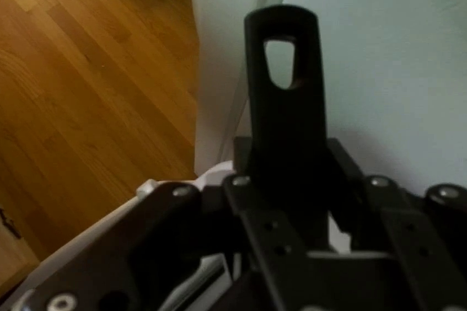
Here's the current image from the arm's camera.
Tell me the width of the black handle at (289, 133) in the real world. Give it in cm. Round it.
3 centimeters
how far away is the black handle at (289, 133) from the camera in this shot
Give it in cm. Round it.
15 centimeters
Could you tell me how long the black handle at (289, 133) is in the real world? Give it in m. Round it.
0.06 meters
